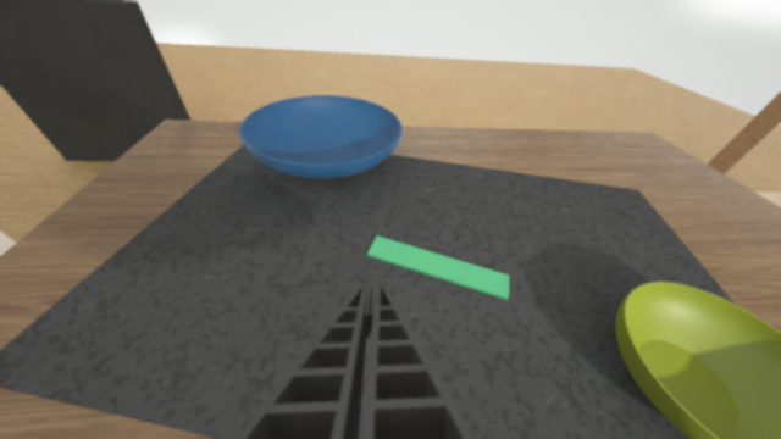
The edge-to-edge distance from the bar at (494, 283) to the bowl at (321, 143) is 7.7 centimeters.
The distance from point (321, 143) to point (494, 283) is 30.6 centimeters.
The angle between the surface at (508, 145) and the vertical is 90 deg.
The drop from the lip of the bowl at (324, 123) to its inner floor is 4.7 centimeters.
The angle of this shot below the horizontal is 43 deg.
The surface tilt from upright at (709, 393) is 90 deg.
